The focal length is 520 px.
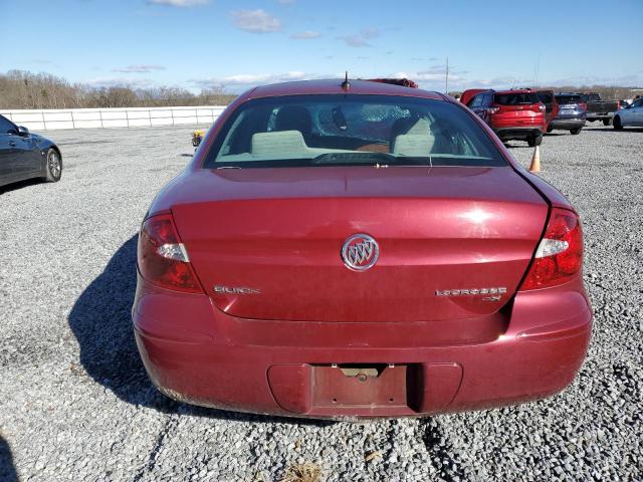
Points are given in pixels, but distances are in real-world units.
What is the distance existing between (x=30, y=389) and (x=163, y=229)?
149 centimetres

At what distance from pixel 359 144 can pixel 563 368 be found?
1.92 meters

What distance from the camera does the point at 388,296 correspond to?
1.83 meters

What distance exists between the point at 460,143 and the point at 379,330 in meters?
1.28

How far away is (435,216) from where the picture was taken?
5.91 ft

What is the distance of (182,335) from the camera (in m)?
1.91

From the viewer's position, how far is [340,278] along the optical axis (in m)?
1.82

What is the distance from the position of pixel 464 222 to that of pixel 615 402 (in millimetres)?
1474

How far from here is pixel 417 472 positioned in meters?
2.08

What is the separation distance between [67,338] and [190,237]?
6.29 ft

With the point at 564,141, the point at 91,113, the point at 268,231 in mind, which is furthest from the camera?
the point at 91,113

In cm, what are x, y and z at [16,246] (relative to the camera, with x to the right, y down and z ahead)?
(-325, 6, 550)

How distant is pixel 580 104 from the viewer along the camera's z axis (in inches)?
739

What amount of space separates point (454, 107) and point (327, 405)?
1.90 meters

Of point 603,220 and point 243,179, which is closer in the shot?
point 243,179

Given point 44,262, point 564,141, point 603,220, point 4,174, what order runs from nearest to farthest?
point 44,262 → point 603,220 → point 4,174 → point 564,141

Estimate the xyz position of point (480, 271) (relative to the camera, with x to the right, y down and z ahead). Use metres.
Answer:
(0.56, 0.11, 1.83)

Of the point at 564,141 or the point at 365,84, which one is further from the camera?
the point at 564,141

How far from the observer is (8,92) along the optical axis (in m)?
49.3

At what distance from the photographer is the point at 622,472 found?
2.04m

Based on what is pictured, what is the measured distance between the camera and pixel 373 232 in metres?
1.78

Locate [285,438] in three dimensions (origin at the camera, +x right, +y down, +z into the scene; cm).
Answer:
(-16, 89, 231)
